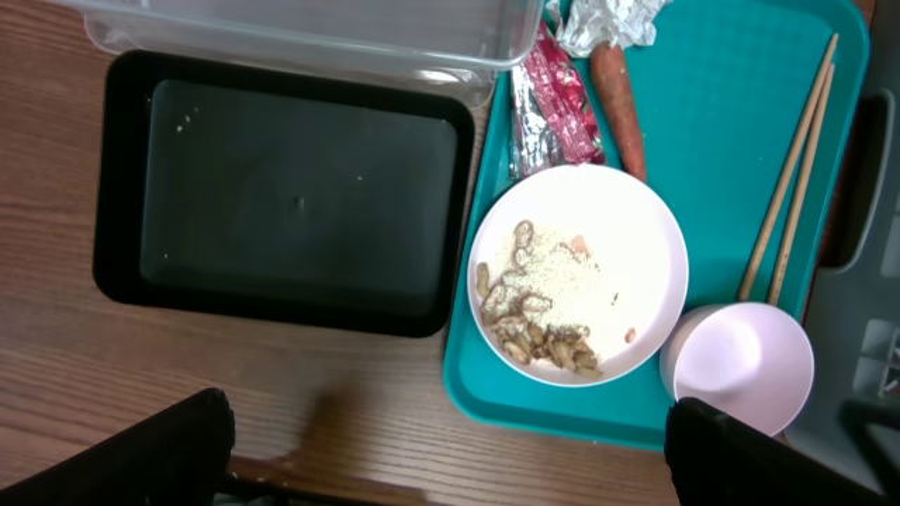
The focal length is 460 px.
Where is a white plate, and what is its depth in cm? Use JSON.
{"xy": [588, 201], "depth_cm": 38.3}
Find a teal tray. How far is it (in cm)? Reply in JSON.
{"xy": [723, 76], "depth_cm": 38.9}
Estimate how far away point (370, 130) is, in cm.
37.5
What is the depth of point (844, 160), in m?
0.404
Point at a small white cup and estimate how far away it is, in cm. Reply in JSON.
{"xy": [736, 356], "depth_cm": 40.7}
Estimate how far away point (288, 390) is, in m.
0.393
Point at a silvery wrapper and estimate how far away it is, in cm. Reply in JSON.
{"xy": [613, 21], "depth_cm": 34.9}
